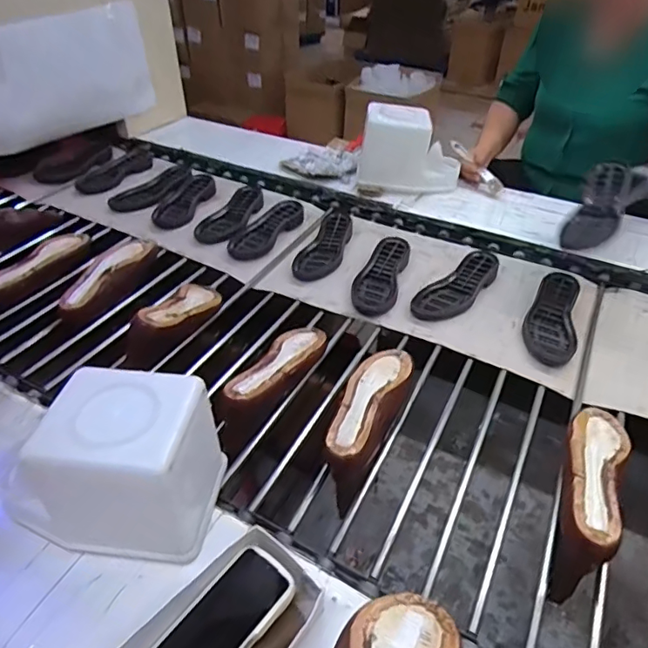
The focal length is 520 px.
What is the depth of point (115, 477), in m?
0.508
